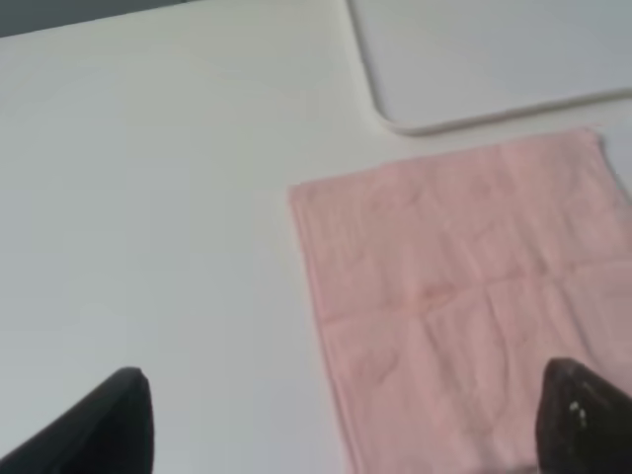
depth to the spot at pixel (321, 139) = 19.4in
range to the spot at pixel (312, 265) = 17.0in
the spot at pixel (345, 217) observed depth = 17.7in
the spot at pixel (55, 148) distance from viewpoint = 19.8in
closest between the spot at pixel (426, 138) and the spot at pixel (208, 455) = the spot at pixel (208, 455)
